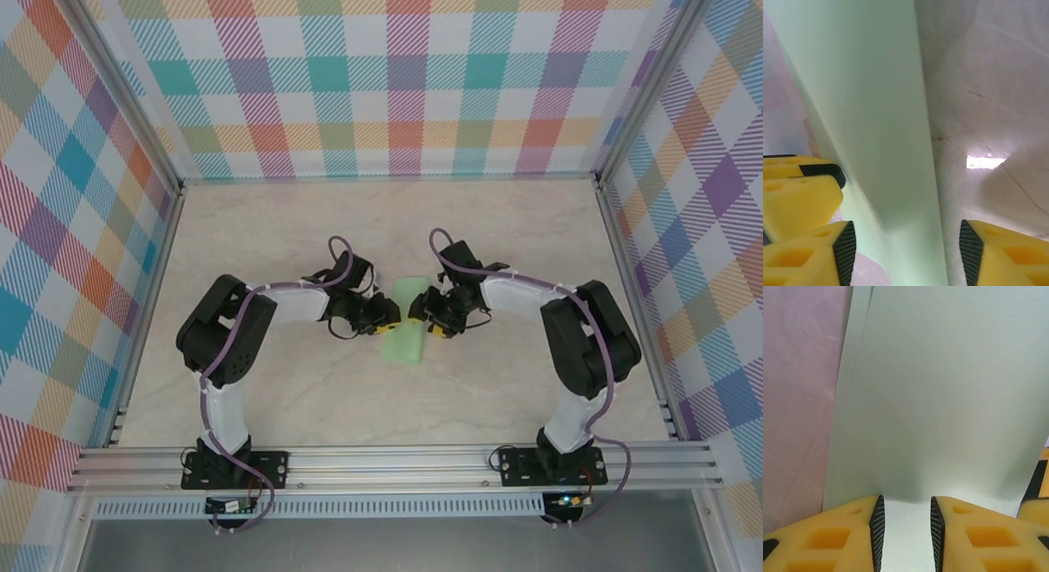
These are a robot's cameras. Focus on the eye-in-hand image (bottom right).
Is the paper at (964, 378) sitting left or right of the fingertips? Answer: Easy: right.
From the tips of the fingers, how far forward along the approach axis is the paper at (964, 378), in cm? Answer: About 2 cm.
